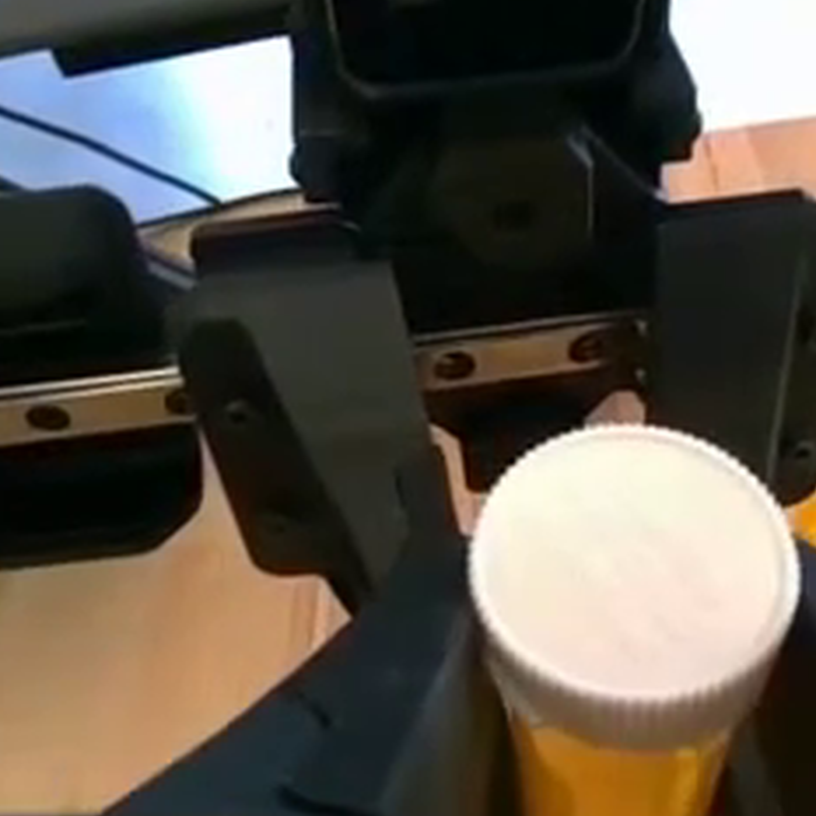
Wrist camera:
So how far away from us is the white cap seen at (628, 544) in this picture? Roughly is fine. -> The estimated depth of the white cap seen at (628, 544) from the camera is 0.09 m.
